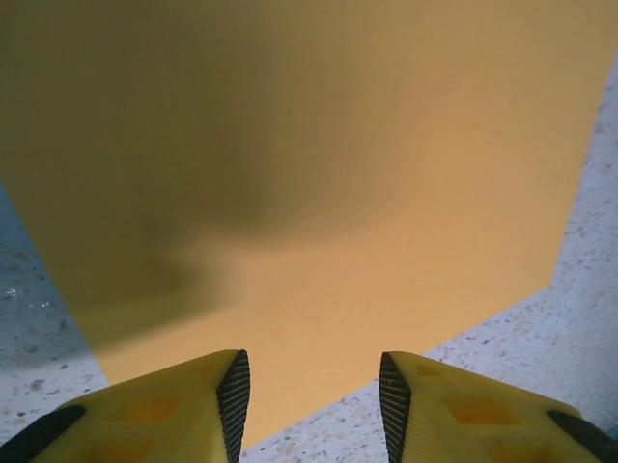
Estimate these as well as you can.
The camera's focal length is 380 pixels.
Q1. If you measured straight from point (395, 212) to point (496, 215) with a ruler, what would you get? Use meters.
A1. Looks like 0.05 m.

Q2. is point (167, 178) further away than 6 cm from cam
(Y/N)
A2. Y.

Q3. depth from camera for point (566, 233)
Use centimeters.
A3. Around 18 cm.

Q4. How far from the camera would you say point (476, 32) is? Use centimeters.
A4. 11 cm or so.

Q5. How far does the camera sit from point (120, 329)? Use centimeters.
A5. Around 9 cm.

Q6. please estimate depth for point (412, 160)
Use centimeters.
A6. Its depth is about 12 cm.

